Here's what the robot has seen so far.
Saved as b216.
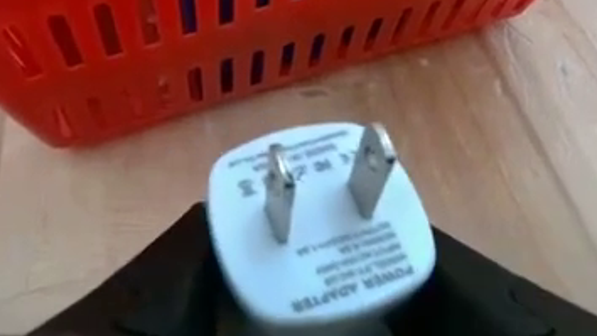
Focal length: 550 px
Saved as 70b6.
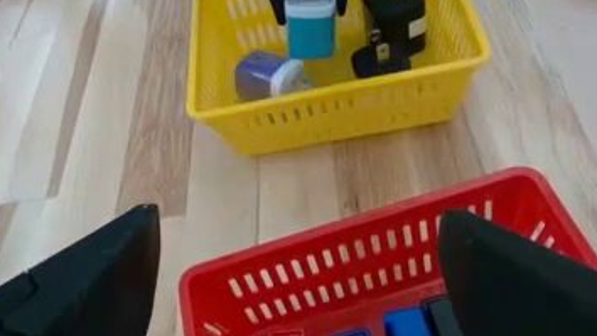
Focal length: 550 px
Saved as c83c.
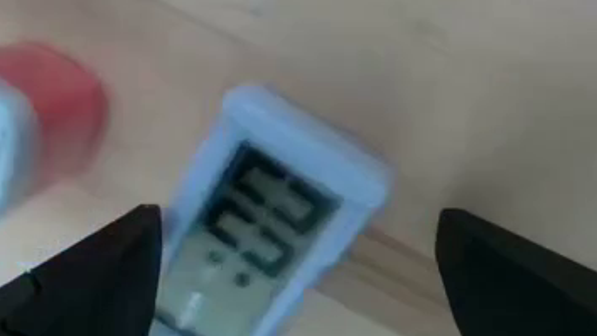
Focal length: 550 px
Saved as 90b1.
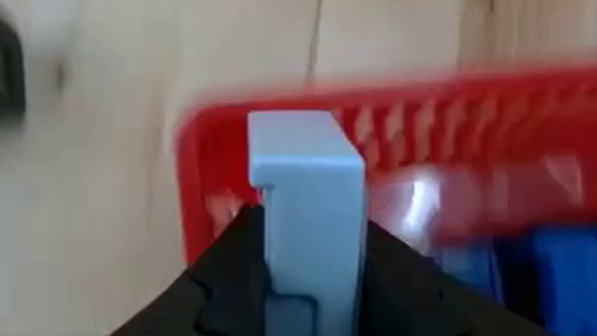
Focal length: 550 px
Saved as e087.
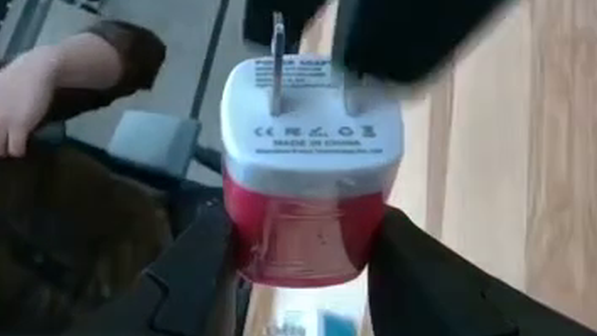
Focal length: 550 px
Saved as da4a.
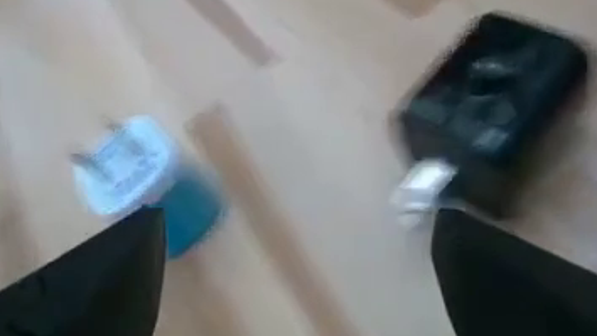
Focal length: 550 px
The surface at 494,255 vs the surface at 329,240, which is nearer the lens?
the surface at 494,255

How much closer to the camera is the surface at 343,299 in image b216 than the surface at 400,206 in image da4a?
0.089 m

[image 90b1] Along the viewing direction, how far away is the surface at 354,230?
0.076 m

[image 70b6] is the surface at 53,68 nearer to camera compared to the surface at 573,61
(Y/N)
N

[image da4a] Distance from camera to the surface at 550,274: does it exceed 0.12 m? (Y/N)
N

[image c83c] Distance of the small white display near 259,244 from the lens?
0.109 m

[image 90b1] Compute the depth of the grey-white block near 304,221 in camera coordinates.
0.075 m

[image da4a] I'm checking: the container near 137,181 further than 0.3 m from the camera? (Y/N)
N

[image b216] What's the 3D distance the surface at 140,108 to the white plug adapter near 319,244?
0.071 m

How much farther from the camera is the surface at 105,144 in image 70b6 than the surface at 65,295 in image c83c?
0.292 m

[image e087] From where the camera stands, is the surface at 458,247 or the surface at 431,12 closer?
the surface at 431,12

